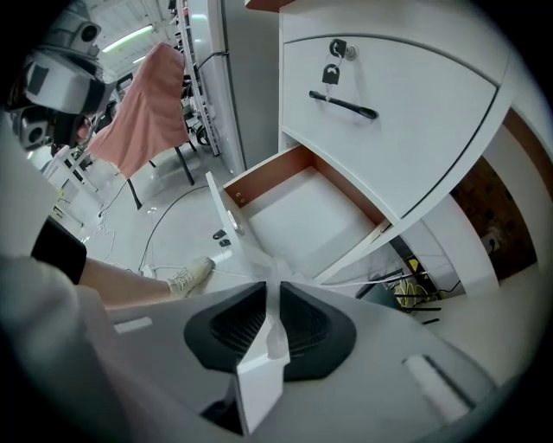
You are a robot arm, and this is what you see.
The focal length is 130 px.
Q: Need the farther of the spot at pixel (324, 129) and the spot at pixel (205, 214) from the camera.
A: The spot at pixel (205, 214)
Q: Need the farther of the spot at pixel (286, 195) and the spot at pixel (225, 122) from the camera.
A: The spot at pixel (225, 122)
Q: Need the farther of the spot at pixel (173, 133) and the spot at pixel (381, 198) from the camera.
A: The spot at pixel (173, 133)
